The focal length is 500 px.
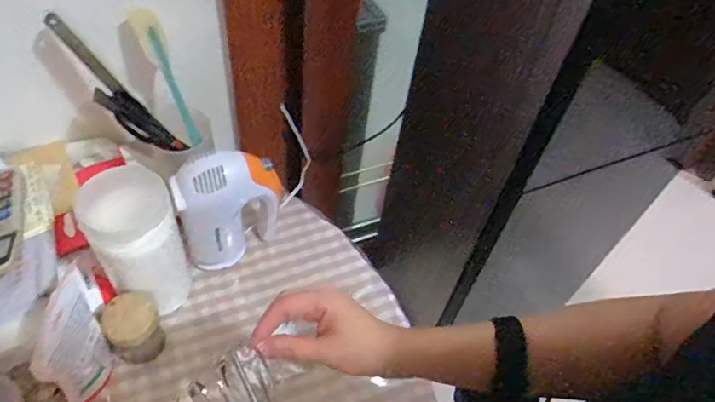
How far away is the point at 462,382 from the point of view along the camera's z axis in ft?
1.443

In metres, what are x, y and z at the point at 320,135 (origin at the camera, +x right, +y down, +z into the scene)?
(-0.097, -0.168, 1.293)

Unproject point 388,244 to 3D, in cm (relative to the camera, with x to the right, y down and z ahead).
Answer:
(8.5, 12.1, 144.0)

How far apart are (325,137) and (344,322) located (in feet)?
3.025

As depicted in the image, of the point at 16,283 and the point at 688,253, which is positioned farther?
the point at 688,253

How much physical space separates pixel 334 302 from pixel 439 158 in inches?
33.53

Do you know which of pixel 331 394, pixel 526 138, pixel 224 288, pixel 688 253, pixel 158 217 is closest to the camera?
pixel 331 394

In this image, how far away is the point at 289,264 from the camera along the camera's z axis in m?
0.723

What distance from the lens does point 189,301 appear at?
67.8 cm

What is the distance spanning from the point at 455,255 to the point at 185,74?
88.7 cm

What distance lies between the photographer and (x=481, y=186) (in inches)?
48.71

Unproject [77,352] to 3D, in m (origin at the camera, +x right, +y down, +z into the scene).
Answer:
(-0.294, 0.159, 0.517)

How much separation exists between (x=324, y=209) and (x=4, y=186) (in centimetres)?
85.3

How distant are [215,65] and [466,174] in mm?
672

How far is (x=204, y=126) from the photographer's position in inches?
29.16

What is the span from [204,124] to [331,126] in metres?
0.566

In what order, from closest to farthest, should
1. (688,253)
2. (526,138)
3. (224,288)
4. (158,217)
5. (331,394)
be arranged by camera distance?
(331,394), (158,217), (224,288), (526,138), (688,253)

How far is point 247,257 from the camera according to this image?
72.5 centimetres

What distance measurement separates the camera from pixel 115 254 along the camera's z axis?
21.36 inches

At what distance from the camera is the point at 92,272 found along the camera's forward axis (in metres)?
0.640

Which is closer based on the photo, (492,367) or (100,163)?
(492,367)

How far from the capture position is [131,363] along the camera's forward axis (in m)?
0.605

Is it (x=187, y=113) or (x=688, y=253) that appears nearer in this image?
(x=187, y=113)
